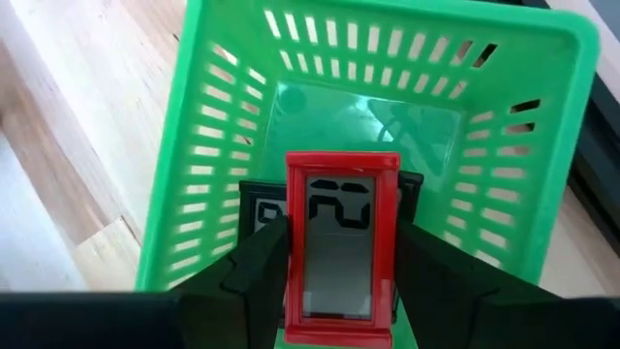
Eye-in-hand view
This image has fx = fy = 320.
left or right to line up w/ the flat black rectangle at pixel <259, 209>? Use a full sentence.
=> To center on the flat black rectangle at pixel <259, 209>, the arm must translate left.
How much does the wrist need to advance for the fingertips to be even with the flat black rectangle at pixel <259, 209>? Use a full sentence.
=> The flat black rectangle at pixel <259, 209> lies ahead of the gripper tips, along the gripper axis, by 1.0 in.
